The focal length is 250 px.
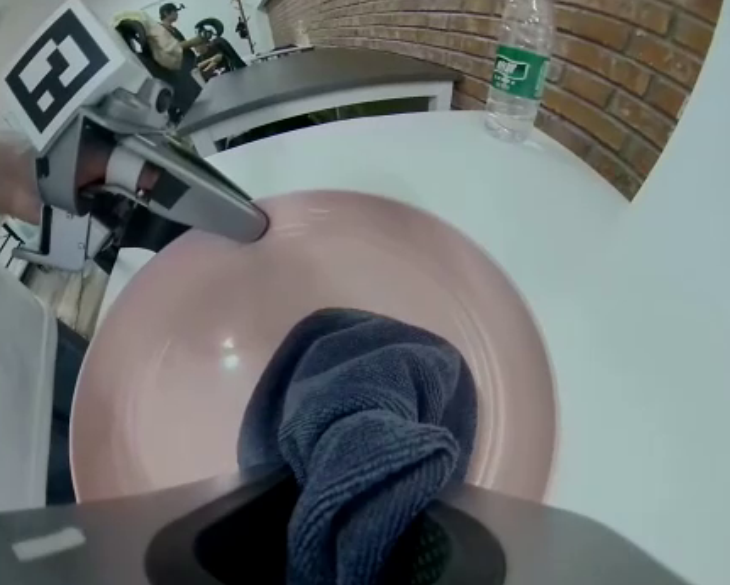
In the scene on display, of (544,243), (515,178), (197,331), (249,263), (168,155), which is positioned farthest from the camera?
(515,178)

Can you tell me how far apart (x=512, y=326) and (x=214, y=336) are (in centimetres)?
17.1

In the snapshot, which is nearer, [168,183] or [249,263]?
[168,183]

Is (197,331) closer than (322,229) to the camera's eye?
Yes

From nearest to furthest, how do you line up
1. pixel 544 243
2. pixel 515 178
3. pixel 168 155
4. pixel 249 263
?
1. pixel 168 155
2. pixel 249 263
3. pixel 544 243
4. pixel 515 178

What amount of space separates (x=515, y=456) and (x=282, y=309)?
0.148 metres

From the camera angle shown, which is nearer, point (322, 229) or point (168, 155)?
point (168, 155)

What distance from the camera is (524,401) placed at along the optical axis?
0.101m

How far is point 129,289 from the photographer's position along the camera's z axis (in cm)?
13.3

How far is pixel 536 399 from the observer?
0.324 feet

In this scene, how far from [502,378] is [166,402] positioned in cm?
18.9

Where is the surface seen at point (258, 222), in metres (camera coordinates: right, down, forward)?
(-0.071, -0.049, 0.164)

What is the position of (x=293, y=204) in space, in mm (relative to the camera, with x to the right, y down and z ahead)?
(-49, -64, 176)

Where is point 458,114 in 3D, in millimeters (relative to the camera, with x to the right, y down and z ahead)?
(150, -281, 368)

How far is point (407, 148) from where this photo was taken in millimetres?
287

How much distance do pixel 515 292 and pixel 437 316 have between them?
4.3cm

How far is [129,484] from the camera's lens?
85 millimetres

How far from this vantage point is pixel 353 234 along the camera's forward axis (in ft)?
0.574

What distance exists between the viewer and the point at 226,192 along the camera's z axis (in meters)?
0.146

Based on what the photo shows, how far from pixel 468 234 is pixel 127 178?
0.761 feet

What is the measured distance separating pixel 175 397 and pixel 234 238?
112 millimetres

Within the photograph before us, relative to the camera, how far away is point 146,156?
0.106 metres

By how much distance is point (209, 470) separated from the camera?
100 millimetres
